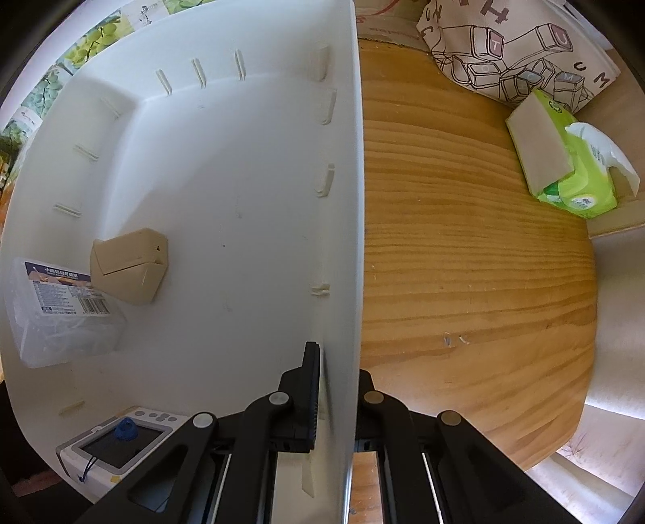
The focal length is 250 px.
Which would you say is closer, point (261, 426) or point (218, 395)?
point (261, 426)

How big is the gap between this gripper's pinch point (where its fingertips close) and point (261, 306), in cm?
4.9

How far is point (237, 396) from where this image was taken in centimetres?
14.2

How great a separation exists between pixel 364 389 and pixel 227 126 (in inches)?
7.54

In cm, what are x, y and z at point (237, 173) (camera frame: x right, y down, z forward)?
(-6.1, -7.2, 15.0)

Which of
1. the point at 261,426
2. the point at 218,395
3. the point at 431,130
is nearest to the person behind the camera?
the point at 261,426

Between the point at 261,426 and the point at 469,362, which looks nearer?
the point at 261,426

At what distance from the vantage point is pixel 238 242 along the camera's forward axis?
14.7cm

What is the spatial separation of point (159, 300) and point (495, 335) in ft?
0.873

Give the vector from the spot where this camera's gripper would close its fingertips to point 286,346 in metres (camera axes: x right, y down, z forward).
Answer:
(-0.026, 0.004, 0.017)

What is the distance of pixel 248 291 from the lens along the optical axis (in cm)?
14.6

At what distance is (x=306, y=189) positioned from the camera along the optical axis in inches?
6.03

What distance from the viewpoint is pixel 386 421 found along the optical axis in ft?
0.219

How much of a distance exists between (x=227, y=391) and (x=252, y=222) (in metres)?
0.111

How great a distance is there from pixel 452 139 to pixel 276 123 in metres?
0.176

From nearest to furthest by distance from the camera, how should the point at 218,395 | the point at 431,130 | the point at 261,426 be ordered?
the point at 261,426 → the point at 218,395 → the point at 431,130

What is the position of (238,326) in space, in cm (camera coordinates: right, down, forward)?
(-5.5, 2.9, 14.5)

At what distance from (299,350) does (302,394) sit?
0.063 meters

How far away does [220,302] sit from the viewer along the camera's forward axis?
0.475ft

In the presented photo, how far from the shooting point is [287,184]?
0.501 feet

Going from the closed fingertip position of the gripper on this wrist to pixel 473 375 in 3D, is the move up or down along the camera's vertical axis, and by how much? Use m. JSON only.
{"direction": "down", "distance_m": 0.044}

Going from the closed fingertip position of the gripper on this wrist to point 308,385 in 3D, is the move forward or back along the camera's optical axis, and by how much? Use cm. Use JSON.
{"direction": "back", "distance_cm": 4.1}

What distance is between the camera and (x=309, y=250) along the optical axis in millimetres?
150

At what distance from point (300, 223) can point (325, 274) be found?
3.6 centimetres

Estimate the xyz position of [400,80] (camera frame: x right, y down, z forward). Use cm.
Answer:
(8.5, -22.9, 20.8)

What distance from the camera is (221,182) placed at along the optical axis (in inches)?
5.83
